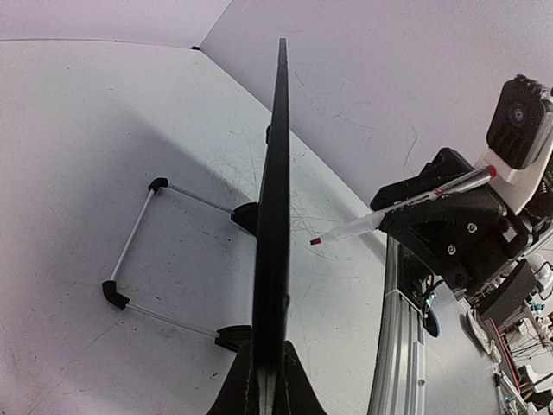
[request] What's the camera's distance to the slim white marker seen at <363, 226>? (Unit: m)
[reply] I'd estimate 0.154 meters.
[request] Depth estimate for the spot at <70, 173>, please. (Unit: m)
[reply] 0.246 meters.
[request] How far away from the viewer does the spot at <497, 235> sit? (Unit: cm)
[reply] Approximately 15.6 centimeters.
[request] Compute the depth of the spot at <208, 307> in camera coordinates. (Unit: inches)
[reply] It's roughly 10.1 inches from the lens.
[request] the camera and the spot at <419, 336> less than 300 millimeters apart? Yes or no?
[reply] No.
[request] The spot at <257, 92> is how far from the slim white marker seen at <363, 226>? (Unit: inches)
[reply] About 27.2 inches.
